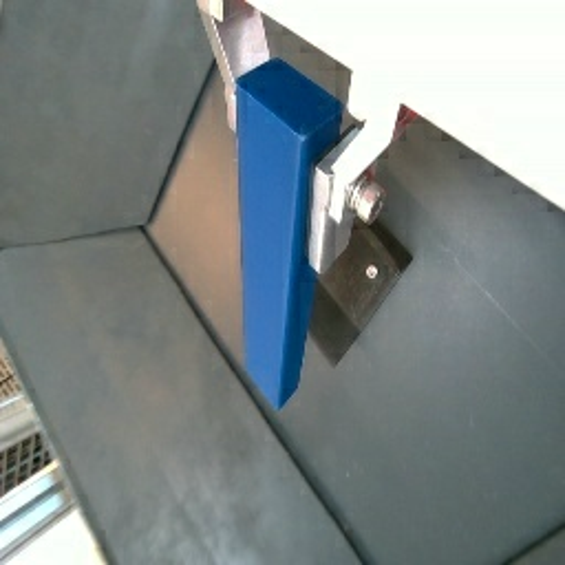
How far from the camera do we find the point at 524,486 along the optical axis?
306 millimetres

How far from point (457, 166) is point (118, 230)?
0.438m

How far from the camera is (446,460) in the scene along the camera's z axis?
13.23 inches

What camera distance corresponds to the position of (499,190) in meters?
0.291

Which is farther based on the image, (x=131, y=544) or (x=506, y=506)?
(x=131, y=544)

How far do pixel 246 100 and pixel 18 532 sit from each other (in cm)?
48.2

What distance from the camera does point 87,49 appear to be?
0.386 m

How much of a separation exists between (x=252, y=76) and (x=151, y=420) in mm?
376

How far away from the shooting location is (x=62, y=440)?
1.335 feet

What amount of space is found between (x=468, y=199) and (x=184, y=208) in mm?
335

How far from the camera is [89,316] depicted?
1.493ft

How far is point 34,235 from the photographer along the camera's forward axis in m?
0.480

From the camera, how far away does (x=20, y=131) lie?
1.361 ft

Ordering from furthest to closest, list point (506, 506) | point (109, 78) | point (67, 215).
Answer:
point (67, 215) > point (109, 78) > point (506, 506)

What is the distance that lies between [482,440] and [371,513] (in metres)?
0.134

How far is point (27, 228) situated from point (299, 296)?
0.480 meters

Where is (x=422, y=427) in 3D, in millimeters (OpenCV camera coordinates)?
(147, 109, 344)

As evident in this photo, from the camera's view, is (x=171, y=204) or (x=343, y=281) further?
(x=171, y=204)

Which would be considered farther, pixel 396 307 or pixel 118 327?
pixel 118 327

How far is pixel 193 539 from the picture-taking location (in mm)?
382

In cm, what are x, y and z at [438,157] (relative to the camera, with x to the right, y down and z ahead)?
(14.7, -8.5, 31.1)

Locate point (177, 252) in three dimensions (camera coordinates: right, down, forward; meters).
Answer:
(-0.136, -0.031, 0.476)

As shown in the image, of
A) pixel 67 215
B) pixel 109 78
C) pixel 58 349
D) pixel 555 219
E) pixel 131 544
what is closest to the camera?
pixel 555 219
